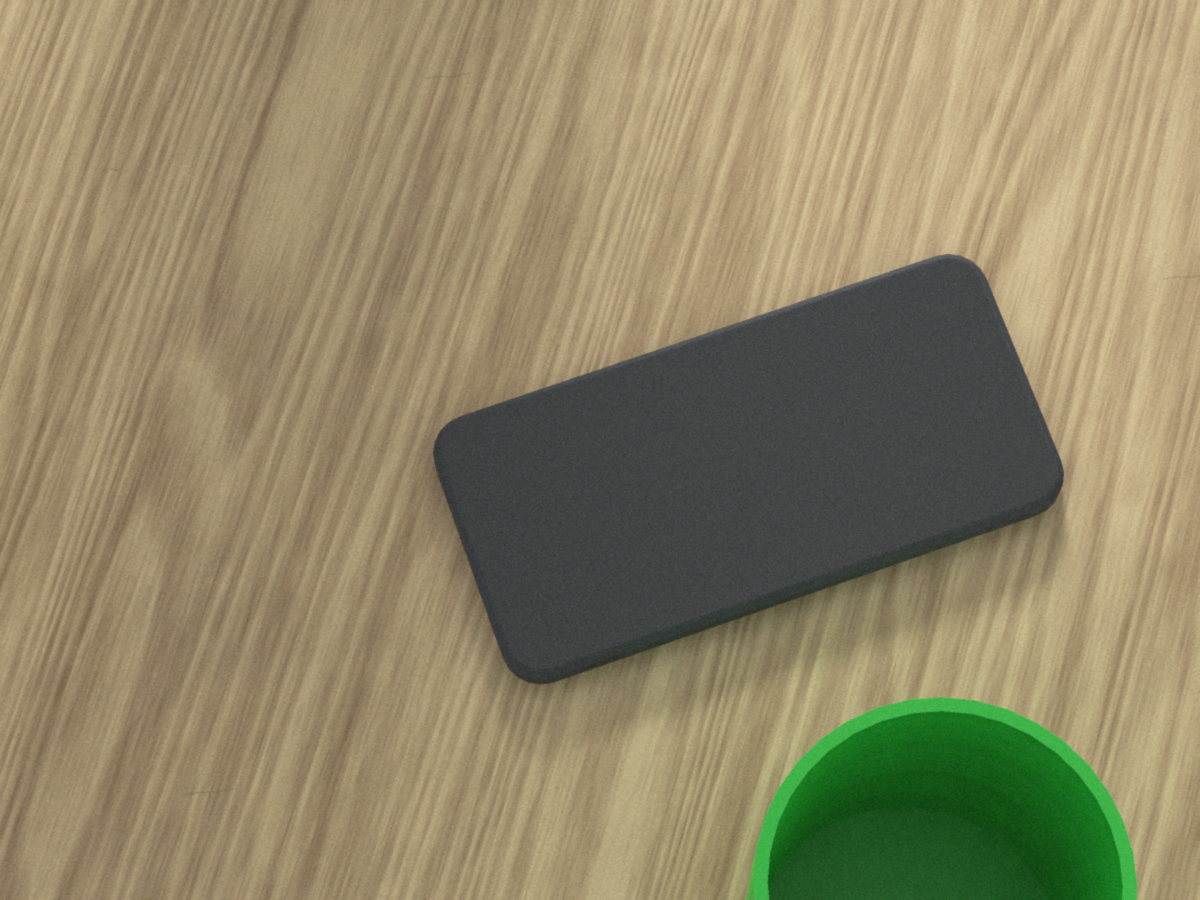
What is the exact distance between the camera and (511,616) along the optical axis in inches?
33.83

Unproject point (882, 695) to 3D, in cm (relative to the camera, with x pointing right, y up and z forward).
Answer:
(6.8, -5.9, 86.2)

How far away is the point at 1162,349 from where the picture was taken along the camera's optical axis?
2.912ft

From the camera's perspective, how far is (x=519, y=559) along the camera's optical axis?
86.3 cm

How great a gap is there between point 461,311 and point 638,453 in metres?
0.059

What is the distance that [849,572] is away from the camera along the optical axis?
86.3 centimetres

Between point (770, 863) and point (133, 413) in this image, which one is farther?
point (133, 413)

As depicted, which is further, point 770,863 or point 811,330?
point 811,330

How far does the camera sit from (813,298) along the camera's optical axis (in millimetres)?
884

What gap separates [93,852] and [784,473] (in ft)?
0.617

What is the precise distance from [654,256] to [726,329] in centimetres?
2.9

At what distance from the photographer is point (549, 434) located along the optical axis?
2.863 feet

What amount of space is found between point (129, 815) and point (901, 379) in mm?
213

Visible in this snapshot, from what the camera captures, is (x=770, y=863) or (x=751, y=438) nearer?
(x=770, y=863)

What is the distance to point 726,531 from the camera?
34.07 inches

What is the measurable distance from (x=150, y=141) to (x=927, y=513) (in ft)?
0.710

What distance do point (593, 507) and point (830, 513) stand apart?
57 millimetres

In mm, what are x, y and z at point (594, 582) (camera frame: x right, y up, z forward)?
(-1, -32, 862)

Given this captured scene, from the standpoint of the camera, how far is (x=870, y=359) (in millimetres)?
878

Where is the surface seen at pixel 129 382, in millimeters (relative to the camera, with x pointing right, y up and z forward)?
(-116, 17, 886)

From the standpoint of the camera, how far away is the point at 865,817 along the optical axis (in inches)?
33.42
